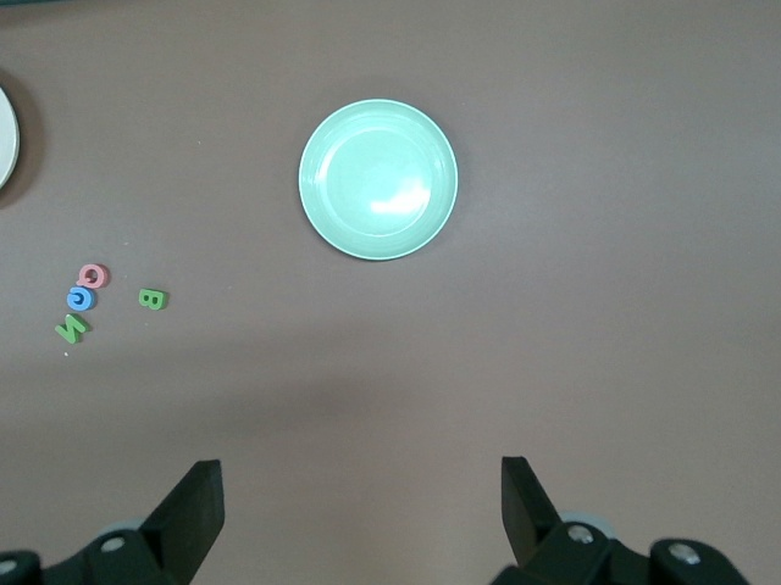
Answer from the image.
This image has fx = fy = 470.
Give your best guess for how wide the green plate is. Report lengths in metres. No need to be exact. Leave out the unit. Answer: 0.20
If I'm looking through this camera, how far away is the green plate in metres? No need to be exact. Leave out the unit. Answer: 0.60
